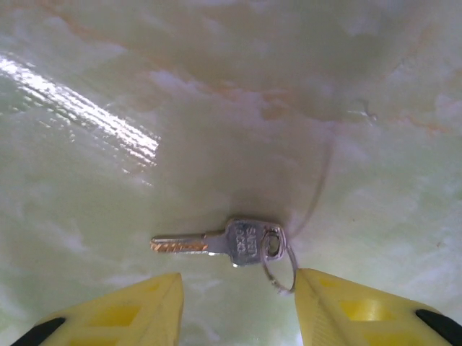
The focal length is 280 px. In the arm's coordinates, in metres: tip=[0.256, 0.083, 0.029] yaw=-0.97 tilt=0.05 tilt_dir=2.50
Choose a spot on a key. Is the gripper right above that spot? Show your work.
Key: at (224, 246)
Going straight down, the gripper lands at: (239, 245)
Error right in the picture ≈ -0.006 m
Error up in the picture ≈ -0.001 m
Picture right, in the arm's axes = (cos(yaw), sin(yaw)) = (cos(-0.97), sin(-0.97)) = (0.565, -0.825)
Picture up, in the arm's axes = (-sin(yaw), cos(yaw)) = (0.825, 0.565)
Move = error right × picture right + error up × picture up = -0.006 × (0.565, -0.825) + (-0.001) × (0.825, 0.565) = (-0.004, 0.004) m
New position = tip + move = (0.256, 0.083) + (-0.004, 0.004) = (0.252, 0.087) m
Length of the move = √((-0.004)² + 0.004²) = 0.006 m
Lined up (within 0.02 m)? 0.006 < 0.02, so yes
